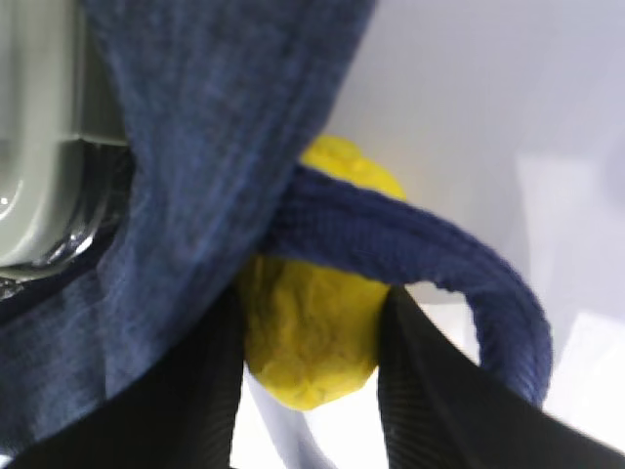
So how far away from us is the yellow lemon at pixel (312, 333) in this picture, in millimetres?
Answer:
105 millimetres.
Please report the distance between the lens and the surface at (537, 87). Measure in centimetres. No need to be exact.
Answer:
12 centimetres.
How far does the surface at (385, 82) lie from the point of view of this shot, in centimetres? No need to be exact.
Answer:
14 centimetres.
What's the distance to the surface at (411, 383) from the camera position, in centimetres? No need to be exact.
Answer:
8 centimetres.
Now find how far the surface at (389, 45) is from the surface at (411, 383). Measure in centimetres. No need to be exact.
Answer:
9 centimetres.
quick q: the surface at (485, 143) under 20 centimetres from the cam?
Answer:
Yes.
